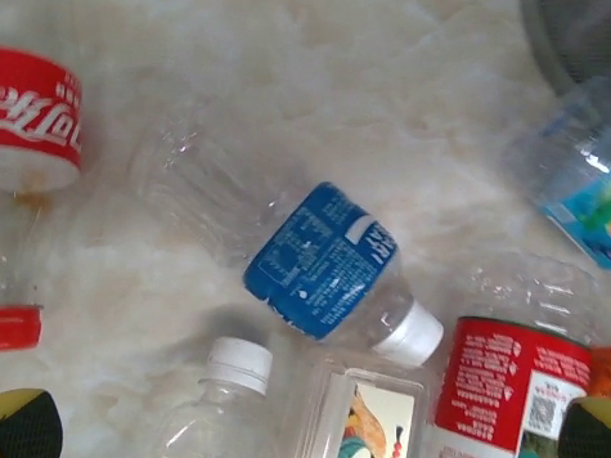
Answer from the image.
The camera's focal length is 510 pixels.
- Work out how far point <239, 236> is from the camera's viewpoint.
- 272 mm
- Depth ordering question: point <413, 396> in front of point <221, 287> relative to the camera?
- Yes
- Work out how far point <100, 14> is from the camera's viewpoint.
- 289 mm
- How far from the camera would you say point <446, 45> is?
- 318 mm
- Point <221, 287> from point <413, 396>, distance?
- 112 mm
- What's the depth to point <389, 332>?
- 229 mm
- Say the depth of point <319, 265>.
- 212 mm
